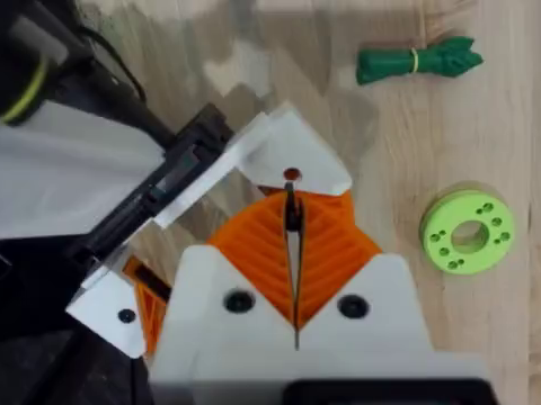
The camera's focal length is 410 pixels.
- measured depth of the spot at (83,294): 23.4 centimetres
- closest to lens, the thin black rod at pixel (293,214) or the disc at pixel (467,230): the thin black rod
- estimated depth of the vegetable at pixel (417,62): 33.6 centimetres
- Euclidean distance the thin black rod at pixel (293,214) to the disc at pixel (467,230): 30.3 centimetres
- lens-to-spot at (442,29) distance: 34.6 centimetres
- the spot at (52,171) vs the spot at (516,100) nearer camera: the spot at (52,171)
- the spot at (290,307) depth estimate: 14.1 centimetres
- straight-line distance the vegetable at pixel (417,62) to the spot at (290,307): 27.3 centimetres
